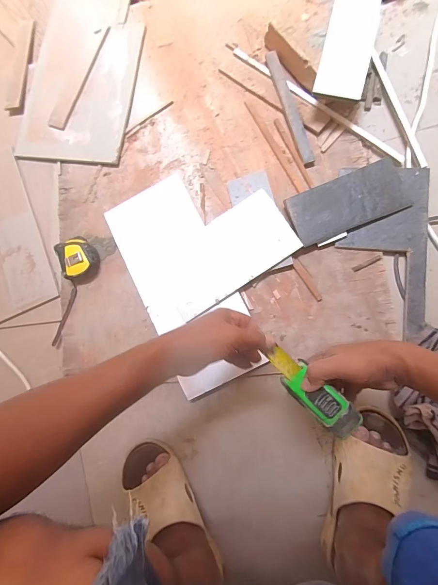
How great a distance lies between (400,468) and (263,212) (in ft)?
1.51

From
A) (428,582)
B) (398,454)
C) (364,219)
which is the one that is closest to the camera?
(428,582)

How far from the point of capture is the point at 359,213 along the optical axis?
54.3 cm

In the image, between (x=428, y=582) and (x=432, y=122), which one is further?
(x=432, y=122)

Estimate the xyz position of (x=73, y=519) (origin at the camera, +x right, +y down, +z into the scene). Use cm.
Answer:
(-24.9, 38.8, 53.0)

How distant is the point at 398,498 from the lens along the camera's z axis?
1.468 feet

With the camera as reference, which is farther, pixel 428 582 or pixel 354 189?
pixel 354 189

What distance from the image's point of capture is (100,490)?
0.57 meters

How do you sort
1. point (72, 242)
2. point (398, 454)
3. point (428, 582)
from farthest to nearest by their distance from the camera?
point (72, 242) > point (398, 454) > point (428, 582)

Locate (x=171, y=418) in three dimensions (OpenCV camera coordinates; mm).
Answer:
(-88, 232, 570)

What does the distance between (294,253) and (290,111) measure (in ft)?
0.91

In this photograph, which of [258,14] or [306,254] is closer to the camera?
[306,254]

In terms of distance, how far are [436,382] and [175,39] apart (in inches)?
30.18

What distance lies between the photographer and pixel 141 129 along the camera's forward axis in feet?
2.09

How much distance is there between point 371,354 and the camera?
1.117 ft

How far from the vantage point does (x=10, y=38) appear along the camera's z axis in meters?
0.74

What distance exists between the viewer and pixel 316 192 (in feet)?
1.81

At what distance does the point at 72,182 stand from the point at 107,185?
0.08 metres

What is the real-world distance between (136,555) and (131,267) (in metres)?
0.44

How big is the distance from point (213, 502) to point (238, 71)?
2.662ft

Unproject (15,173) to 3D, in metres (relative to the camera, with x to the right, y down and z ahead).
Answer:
(-0.439, -0.257, 0.669)

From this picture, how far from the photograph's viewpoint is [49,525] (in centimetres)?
25.6

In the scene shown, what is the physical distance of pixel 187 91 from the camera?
0.64 m
